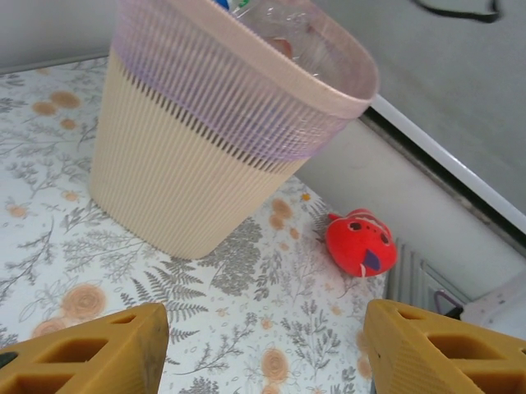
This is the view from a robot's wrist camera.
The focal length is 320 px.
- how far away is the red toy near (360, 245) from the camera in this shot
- 0.534 m
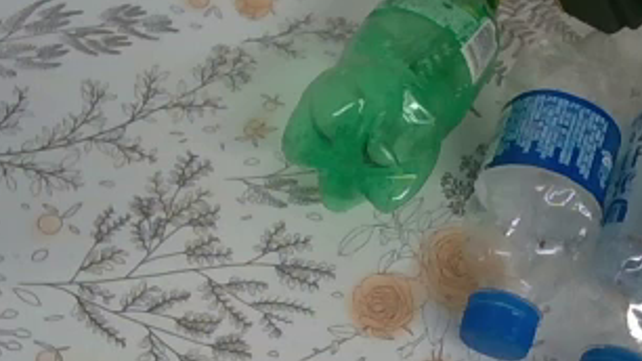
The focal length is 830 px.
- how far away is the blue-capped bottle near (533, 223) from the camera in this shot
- 0.346 m
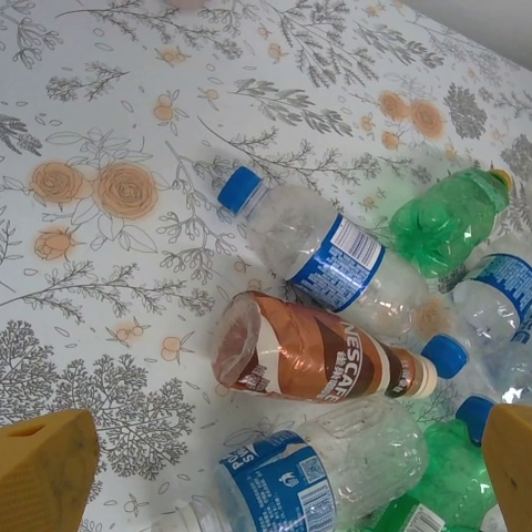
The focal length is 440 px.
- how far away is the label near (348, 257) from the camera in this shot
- 0.282 m
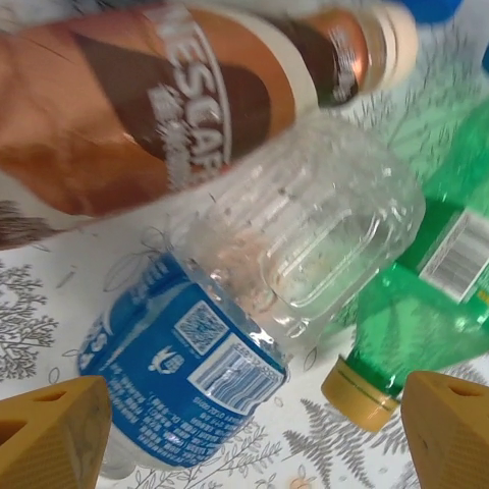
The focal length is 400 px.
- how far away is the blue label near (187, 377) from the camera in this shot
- 0.116 m
